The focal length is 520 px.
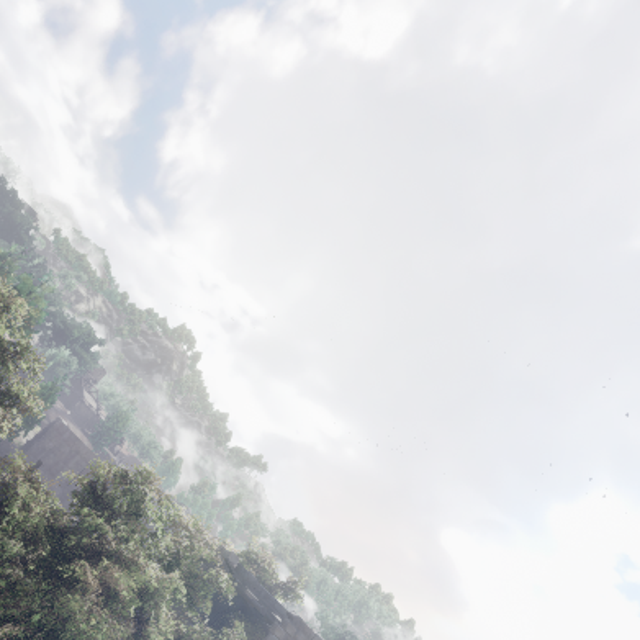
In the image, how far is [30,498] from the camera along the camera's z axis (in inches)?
378

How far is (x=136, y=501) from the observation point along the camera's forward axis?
14.5 meters

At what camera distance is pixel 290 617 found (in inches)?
864

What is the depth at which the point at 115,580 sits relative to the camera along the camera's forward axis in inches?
380

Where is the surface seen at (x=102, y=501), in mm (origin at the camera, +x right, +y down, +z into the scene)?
(-5746, 4751, 13180)

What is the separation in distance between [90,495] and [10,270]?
105 feet

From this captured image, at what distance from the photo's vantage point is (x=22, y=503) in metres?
9.97

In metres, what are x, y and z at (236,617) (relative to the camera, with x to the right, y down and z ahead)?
(-4.27, 14.69, 25.56)

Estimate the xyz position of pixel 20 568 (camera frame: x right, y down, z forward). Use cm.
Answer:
(-550, 455, 907)

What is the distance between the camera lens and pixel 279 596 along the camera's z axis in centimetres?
2904

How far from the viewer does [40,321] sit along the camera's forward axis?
31.1m

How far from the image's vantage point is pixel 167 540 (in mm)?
14101

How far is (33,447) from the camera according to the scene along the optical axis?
1866 inches
